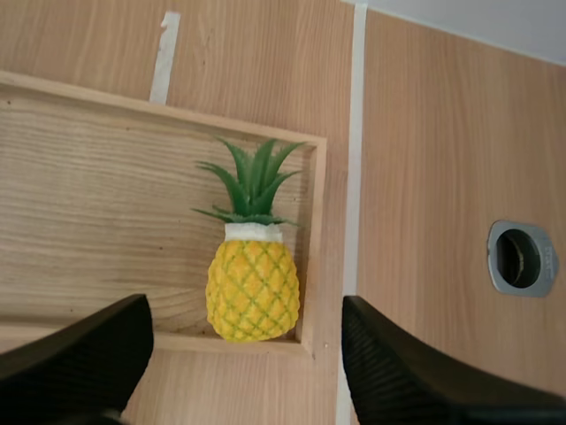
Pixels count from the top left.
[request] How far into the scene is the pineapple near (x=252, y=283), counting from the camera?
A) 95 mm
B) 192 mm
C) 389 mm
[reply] B
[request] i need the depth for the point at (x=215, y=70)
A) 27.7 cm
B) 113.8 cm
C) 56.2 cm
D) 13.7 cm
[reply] A
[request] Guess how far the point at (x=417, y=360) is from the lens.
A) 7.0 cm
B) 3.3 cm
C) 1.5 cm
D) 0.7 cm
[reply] A
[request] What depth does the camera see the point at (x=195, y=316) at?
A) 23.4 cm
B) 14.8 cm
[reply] A
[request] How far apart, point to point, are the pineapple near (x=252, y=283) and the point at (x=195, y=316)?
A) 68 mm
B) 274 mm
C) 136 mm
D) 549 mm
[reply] A
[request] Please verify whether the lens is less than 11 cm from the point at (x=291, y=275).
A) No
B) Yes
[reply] A
